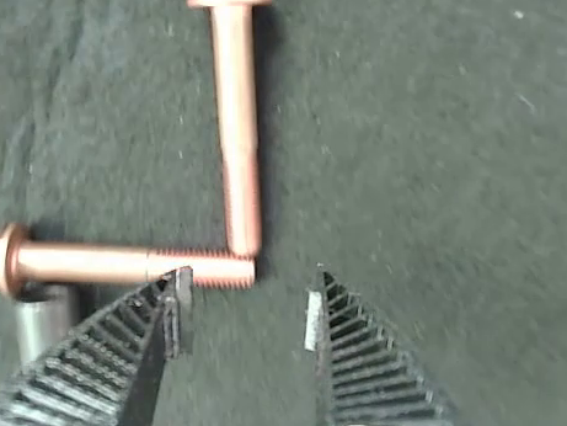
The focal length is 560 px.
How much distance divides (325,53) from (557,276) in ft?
0.29

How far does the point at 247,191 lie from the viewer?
14.9 cm

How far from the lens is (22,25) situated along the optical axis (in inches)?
5.48

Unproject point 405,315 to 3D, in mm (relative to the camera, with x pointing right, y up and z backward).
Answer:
(35, -29, -165)

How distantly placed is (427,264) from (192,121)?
0.08m

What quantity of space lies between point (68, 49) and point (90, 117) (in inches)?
0.72

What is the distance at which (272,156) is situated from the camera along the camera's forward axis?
153mm

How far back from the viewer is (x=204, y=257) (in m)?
0.15

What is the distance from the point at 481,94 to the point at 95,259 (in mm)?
112

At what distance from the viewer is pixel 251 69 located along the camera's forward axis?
0.14m

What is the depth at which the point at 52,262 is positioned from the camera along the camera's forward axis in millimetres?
150

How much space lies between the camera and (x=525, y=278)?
0.16 metres

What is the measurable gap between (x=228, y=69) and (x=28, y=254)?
75 millimetres

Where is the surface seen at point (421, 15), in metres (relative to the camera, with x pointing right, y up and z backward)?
(0.035, 0.050, -0.144)

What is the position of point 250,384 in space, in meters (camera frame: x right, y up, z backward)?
(-0.010, -0.052, -0.170)

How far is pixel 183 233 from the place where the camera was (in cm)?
15.6

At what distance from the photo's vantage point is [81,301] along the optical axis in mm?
161
